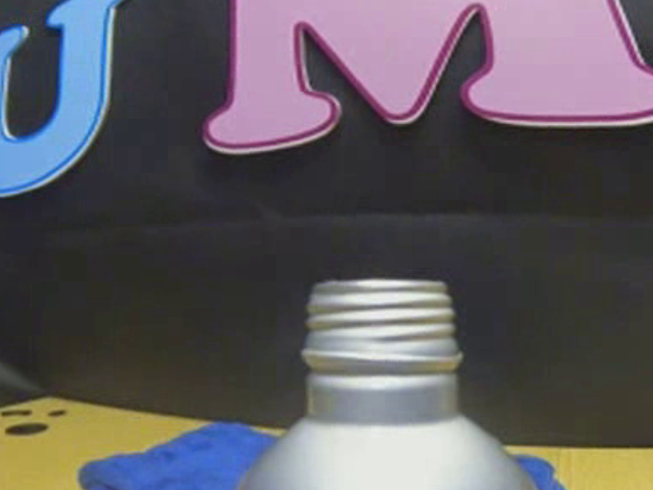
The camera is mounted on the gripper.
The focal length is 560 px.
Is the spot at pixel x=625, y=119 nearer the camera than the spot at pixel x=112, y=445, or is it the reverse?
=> the spot at pixel x=625, y=119
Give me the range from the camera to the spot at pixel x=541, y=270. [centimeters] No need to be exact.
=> 39 cm
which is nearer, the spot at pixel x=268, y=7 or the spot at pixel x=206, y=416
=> the spot at pixel x=268, y=7
